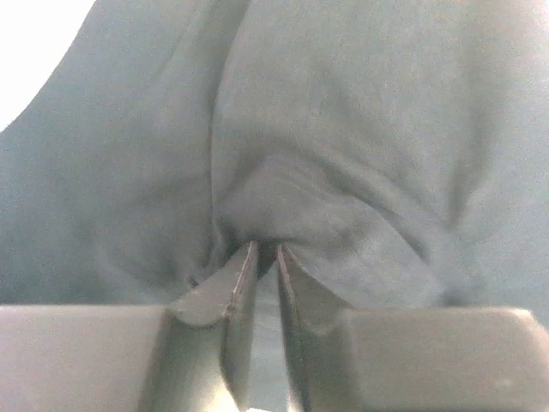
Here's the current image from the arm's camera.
Which one is closer up, the surface at (302, 263) or the surface at (389, 122)? Use a full sentence. Between the surface at (302, 263) and the surface at (389, 122), the one that comes first in depth is the surface at (389, 122).
how far apart the surface at (302, 263) and the black t-shirt seen at (360, 129)
Use a full sentence. The distance from the surface at (302, 263) to the black t-shirt seen at (360, 129) is 57 mm.
what is distance of the black t-shirt seen at (360, 129) to the camera
Use a full sentence. In camera coordinates, the black t-shirt seen at (360, 129) has a depth of 114 mm.
Guess how far the surface at (248, 205) is from the lens. Use a full sentence. The camera sees the surface at (248, 205) at a depth of 127 mm.
Between the surface at (473, 171) and the surface at (79, 67), what's the distance? Use a full sentence. The Euclidean distance from the surface at (473, 171) to the surface at (79, 67) measures 140 mm.
